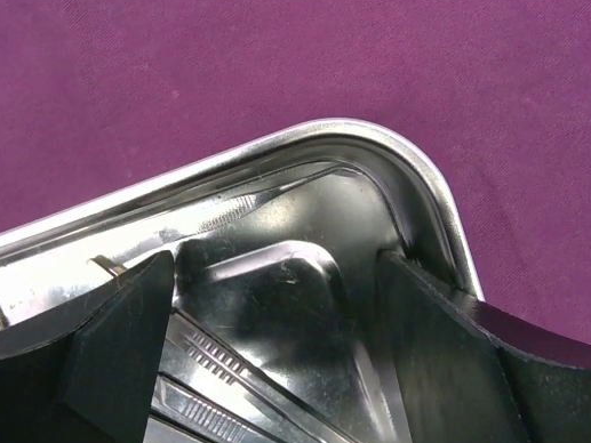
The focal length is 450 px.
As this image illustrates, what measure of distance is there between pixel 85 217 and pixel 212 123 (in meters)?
0.055

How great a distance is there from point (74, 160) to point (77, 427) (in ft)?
0.342

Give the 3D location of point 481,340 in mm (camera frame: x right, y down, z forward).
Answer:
(32, 20, 78)

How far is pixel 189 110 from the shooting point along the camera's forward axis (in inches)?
5.98

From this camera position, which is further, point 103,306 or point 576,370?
point 103,306

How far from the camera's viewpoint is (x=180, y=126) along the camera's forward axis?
0.153 metres

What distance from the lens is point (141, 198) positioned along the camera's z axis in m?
0.150

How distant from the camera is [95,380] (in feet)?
0.283

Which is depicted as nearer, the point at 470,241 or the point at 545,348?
the point at 545,348

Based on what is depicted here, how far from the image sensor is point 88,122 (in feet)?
0.505

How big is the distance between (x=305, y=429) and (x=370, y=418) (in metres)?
0.023

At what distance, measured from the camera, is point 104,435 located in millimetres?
91

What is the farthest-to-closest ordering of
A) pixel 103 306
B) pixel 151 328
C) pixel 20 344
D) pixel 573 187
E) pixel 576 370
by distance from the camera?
pixel 573 187, pixel 151 328, pixel 103 306, pixel 20 344, pixel 576 370

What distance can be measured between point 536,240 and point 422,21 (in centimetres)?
8.1

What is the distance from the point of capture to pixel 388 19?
14.5 cm

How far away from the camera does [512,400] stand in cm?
6.7

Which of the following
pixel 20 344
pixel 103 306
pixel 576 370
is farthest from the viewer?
pixel 103 306

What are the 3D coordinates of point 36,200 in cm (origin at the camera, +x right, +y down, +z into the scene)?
(-9.4, -0.8, 15.8)

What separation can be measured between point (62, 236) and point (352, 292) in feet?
0.345

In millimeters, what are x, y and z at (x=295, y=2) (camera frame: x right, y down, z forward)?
(0, -72, 146)

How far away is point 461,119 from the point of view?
147 millimetres

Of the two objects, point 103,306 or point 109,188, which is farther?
point 109,188

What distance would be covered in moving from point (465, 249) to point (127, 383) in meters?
0.093
